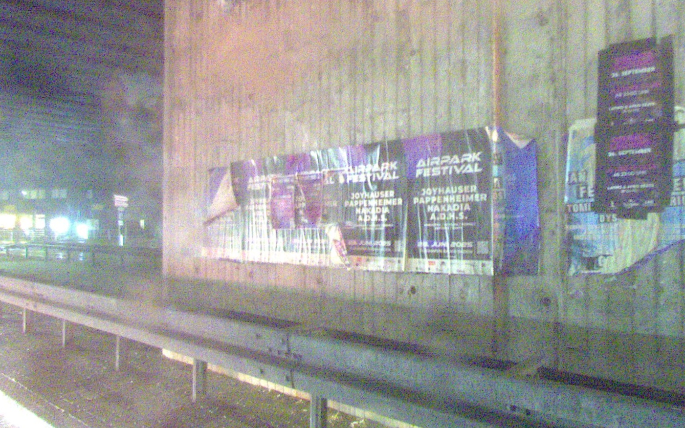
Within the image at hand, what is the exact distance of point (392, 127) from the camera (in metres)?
3.20

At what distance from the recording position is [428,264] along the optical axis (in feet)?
9.81

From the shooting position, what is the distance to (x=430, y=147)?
118 inches

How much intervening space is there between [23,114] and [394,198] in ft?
54.9

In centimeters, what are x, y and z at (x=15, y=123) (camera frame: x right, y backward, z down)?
(-1129, -1739, -304)

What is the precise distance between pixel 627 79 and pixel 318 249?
2221 mm

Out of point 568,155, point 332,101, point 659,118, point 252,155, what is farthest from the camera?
point 252,155

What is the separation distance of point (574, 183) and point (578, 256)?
36 cm

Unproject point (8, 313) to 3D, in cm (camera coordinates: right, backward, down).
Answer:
(-525, -789, 153)

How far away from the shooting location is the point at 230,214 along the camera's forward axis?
4337 mm

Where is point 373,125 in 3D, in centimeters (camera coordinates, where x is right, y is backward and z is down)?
(22, -332, -58)

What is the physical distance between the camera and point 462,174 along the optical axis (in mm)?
2839

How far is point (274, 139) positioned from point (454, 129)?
5.44 feet

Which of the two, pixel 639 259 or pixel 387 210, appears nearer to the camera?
pixel 639 259

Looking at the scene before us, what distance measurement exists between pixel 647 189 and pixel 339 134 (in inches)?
78.0

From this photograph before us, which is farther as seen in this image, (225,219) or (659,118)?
(225,219)

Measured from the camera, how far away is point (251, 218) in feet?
13.5

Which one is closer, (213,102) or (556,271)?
(556,271)

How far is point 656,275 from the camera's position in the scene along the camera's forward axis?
7.15ft

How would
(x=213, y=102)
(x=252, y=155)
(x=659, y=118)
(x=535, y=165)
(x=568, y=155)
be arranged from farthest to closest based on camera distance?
(x=213, y=102) > (x=252, y=155) > (x=535, y=165) > (x=568, y=155) > (x=659, y=118)

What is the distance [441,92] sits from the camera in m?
2.98

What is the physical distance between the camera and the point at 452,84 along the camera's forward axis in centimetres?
293

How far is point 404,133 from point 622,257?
144cm
